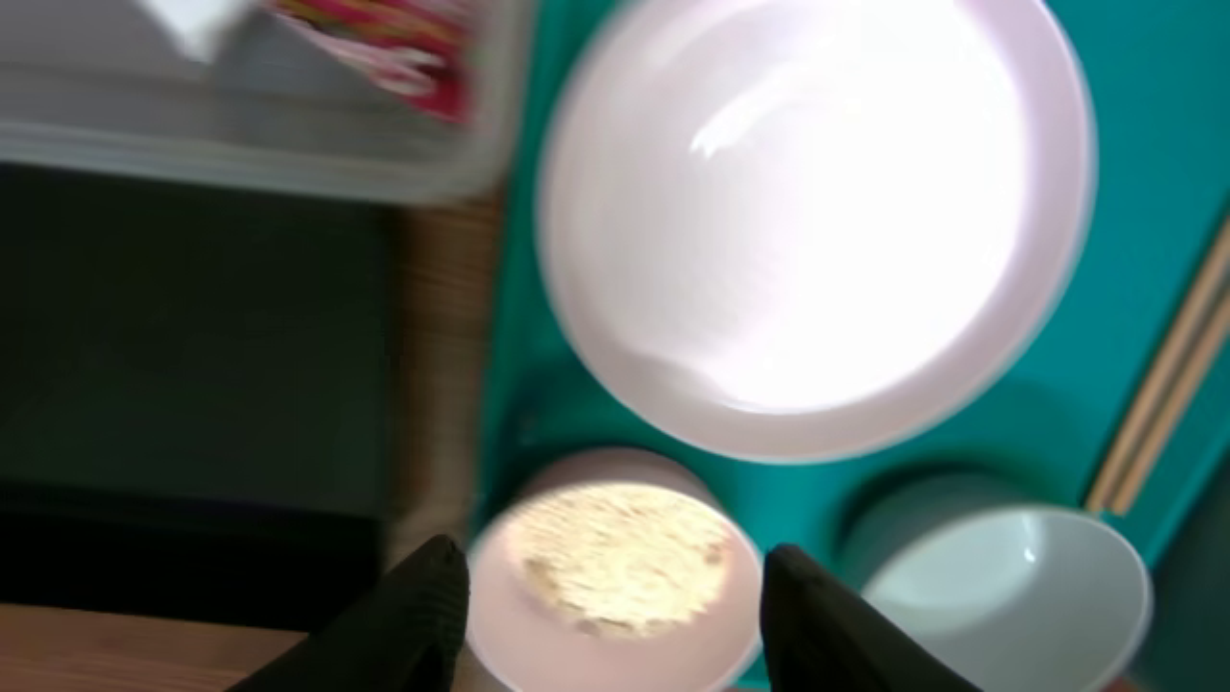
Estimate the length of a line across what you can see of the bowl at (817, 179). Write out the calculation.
Physical size: about 18.7 cm
Edge pixels: (539, 231), (1084, 231)
Apparent size = 1084 - 539 = 545 px
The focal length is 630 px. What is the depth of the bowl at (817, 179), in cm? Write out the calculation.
Depth = focal length * physical size / apparent size = 630 * 18.7 / 545 = 21.6 cm
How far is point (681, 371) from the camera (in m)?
0.250
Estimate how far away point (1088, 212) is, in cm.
23.5
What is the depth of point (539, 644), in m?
0.277
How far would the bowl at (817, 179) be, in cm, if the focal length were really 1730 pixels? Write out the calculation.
Depth = focal length * physical size / apparent size = 1730 * 18.7 / 545 = 59.4 cm
